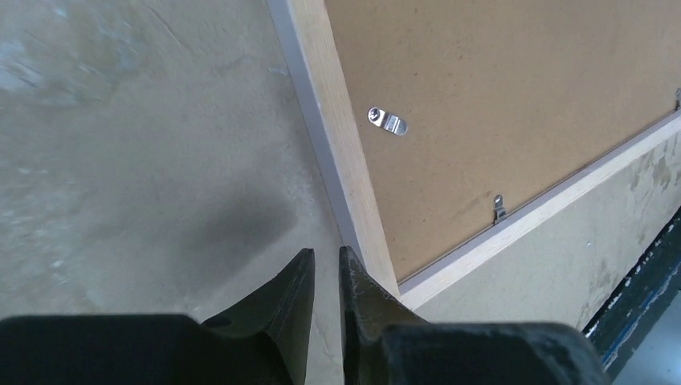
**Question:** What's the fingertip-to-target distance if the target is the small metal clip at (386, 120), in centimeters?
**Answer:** I'd put it at 7.0 centimeters.

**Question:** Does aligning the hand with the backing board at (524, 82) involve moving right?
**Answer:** Yes

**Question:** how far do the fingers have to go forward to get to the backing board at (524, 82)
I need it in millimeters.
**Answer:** Approx. 109 millimeters.

